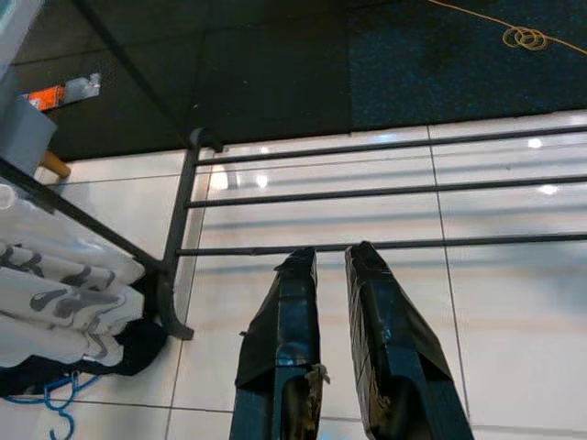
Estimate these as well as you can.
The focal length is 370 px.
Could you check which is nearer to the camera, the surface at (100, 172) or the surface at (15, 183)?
the surface at (15, 183)
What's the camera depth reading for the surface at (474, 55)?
0.914 m
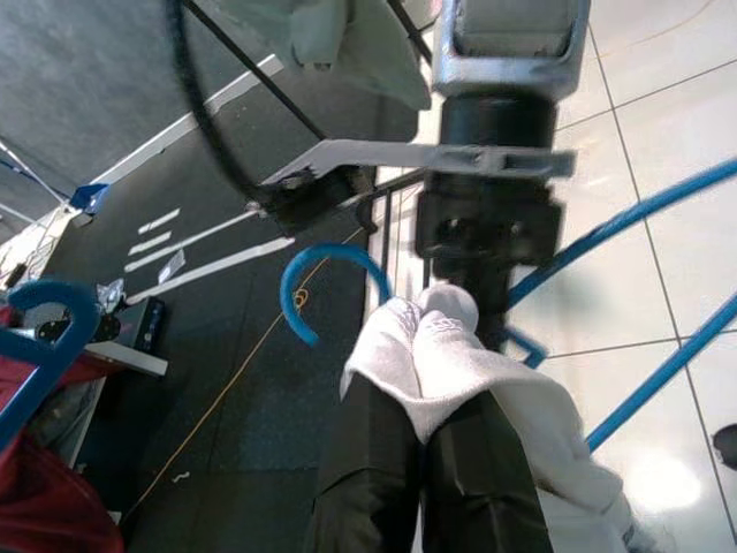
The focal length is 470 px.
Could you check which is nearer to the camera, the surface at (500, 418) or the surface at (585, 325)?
the surface at (500, 418)
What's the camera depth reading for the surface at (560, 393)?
0.095 m
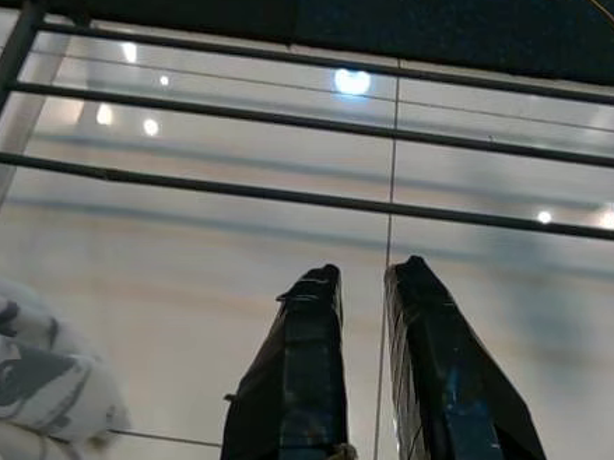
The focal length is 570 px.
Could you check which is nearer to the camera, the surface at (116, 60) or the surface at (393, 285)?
the surface at (393, 285)
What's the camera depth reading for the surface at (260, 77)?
0.897 m
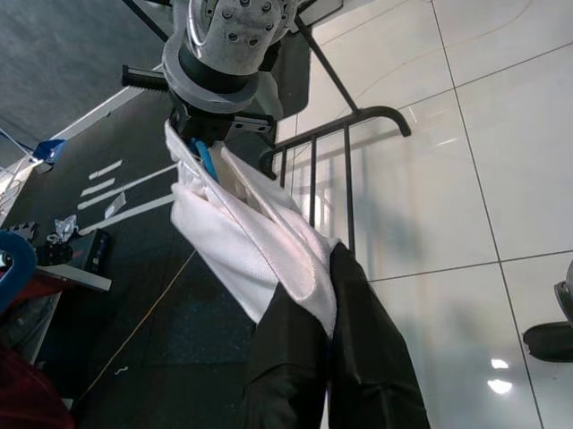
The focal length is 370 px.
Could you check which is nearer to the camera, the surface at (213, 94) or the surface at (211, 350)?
the surface at (213, 94)
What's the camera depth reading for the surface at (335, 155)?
1.169 m
